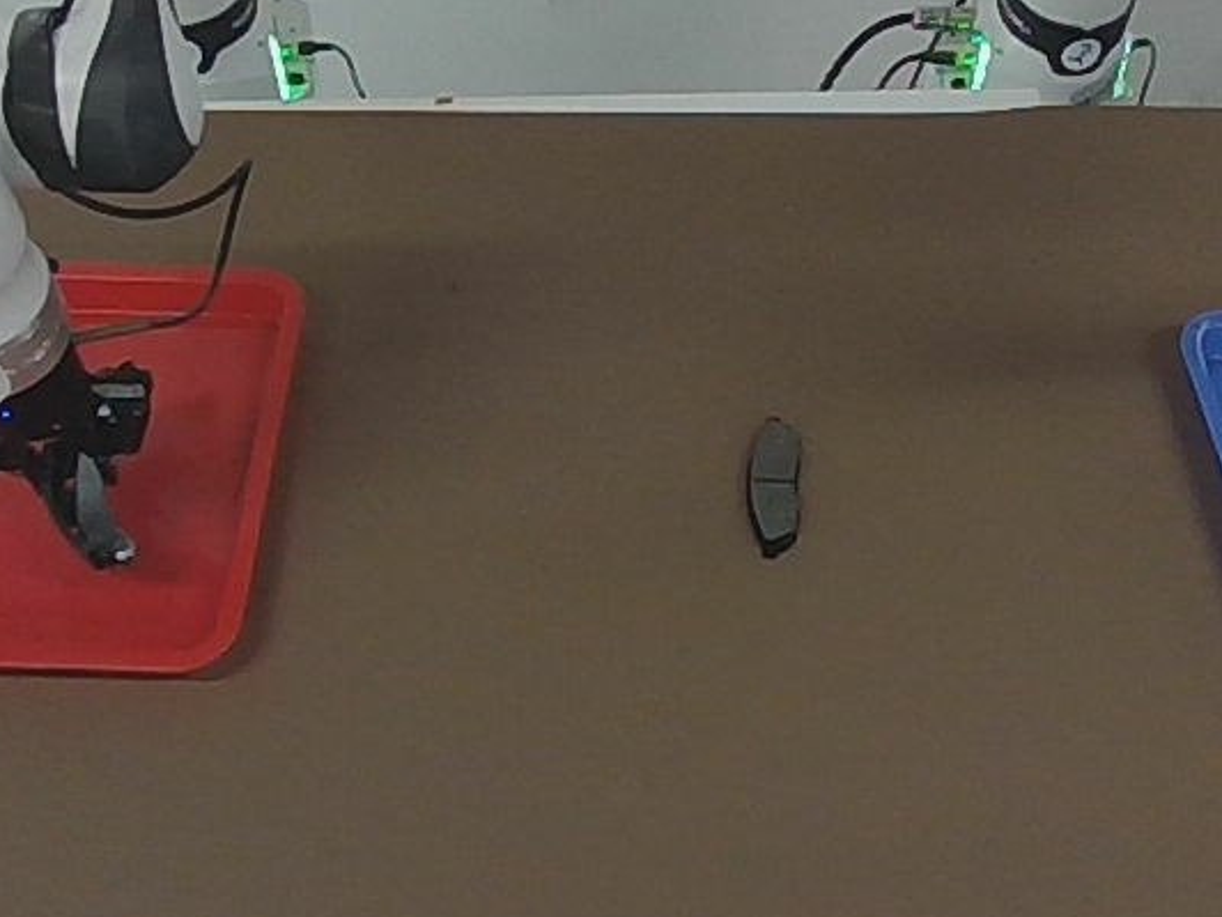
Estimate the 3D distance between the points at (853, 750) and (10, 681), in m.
0.549
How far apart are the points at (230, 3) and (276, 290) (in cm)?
33.0
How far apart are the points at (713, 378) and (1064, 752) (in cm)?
36.7
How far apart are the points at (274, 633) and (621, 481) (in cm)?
26.3
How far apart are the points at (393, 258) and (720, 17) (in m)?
0.958
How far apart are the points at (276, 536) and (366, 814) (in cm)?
21.3
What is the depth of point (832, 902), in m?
0.853
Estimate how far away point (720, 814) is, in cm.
88.2
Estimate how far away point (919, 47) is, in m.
1.430
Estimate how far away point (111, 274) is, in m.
1.102
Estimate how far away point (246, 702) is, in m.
0.921
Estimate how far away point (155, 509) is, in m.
1.000
